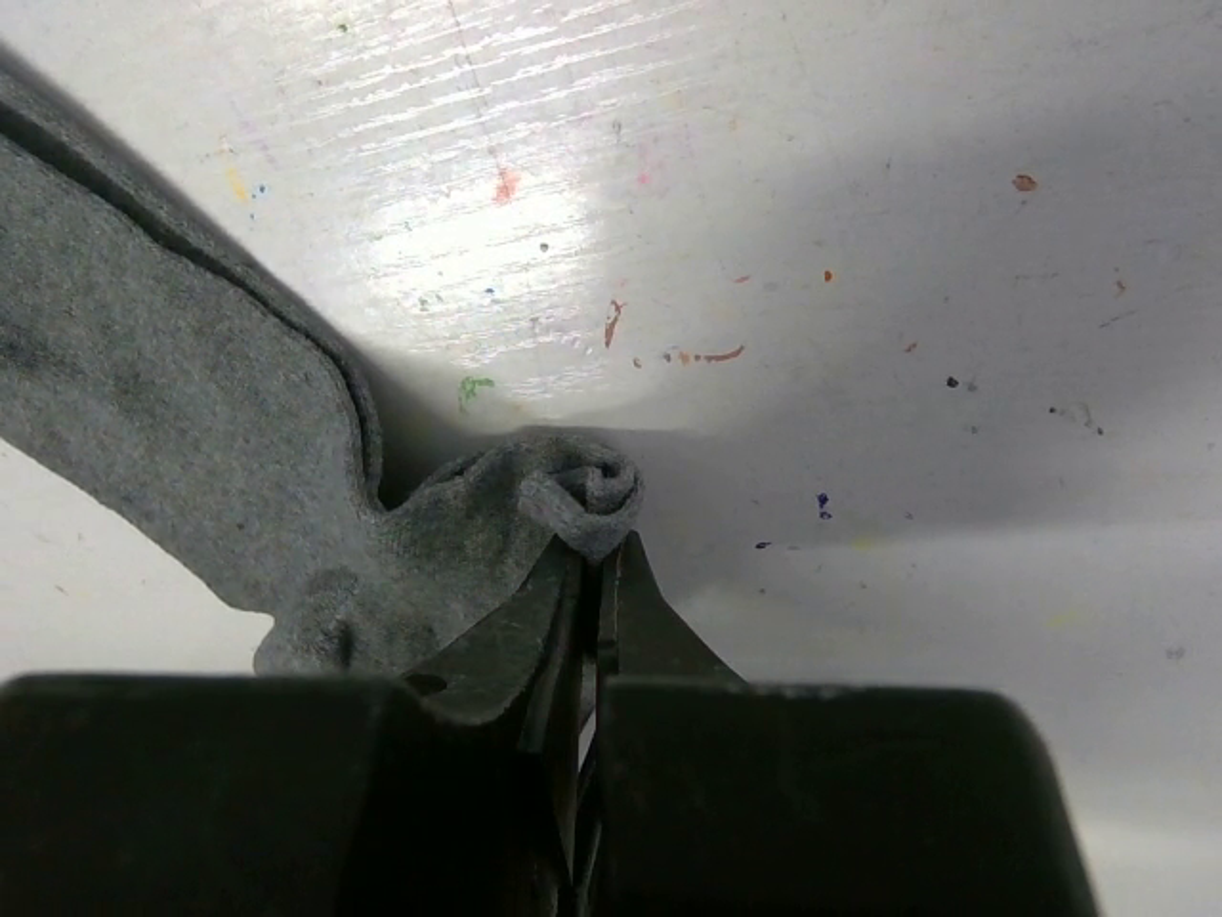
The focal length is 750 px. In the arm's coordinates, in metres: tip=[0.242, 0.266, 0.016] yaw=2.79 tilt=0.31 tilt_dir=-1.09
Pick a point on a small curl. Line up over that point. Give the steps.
Small curl: pixel (583, 478)
Where the gripper would land: (608, 525)
Offset right in the picture ≈ -0.003 m
Offset up in the picture ≈ 0.016 m
Picture right, in the arm's axes = (cos(yaw), sin(yaw)) = (cos(2.79), sin(2.79)) = (-0.939, 0.344)
Picture up, in the arm's axes = (-sin(yaw), cos(yaw)) = (-0.344, -0.939)
Move = offset right · picture right + offset up · picture up = -0.003 · (-0.939, 0.344) + 0.016 · (-0.344, -0.939) = (-0.003, -0.016) m
Target = tip + move = (0.242, 0.266) + (-0.003, -0.016) = (0.239, 0.250) m
Distance to move = √((-0.003)² + (-0.016)²) = 0.016 m
Lined up before moving (within 0.02 m)? 0.016 < 0.02, so yes
